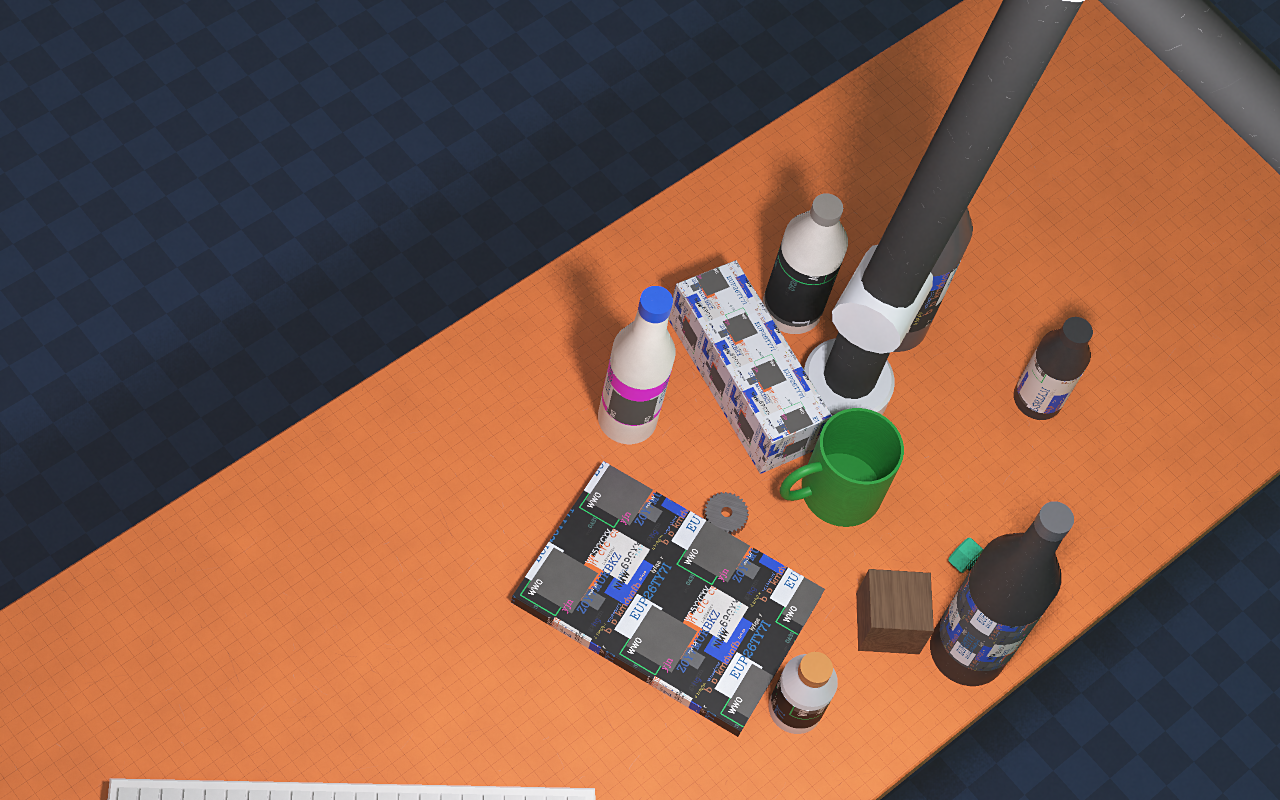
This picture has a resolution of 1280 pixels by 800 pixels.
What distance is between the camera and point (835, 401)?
220.7cm

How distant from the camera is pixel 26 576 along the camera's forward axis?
2.737 metres

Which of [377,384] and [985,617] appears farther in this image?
[377,384]

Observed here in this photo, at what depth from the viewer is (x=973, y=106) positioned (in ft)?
5.818

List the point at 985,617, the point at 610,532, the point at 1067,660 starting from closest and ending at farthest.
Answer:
the point at 985,617 < the point at 610,532 < the point at 1067,660

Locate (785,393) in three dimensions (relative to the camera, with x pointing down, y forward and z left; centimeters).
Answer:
(-0.6, 216.4, -14.3)

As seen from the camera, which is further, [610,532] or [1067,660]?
[1067,660]

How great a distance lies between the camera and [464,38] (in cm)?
320.9

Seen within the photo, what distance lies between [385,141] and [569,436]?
1.041m

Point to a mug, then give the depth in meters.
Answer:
[854,457], 2.215 meters

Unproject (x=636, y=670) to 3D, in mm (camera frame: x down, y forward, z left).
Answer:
(254, 2067, 3)

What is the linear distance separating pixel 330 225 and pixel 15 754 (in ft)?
3.948

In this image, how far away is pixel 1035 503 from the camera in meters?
2.219

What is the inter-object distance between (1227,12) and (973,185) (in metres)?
1.712

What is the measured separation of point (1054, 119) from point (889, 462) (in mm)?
519

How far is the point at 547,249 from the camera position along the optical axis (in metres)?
3.055

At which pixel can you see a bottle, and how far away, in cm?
(1001, 600), 195.2 cm

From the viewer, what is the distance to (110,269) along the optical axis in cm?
295.7

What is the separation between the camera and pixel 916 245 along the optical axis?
6.410 ft
